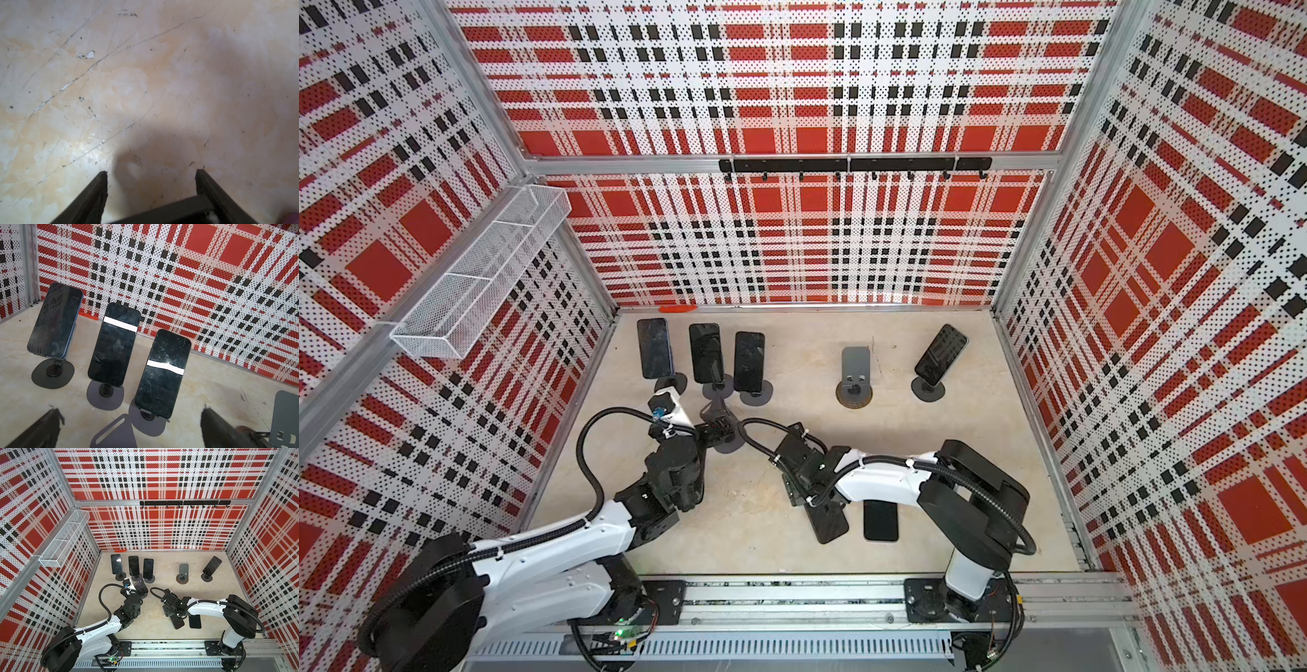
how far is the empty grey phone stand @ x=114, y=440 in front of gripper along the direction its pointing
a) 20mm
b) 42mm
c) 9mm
b
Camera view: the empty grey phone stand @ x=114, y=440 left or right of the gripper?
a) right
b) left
b
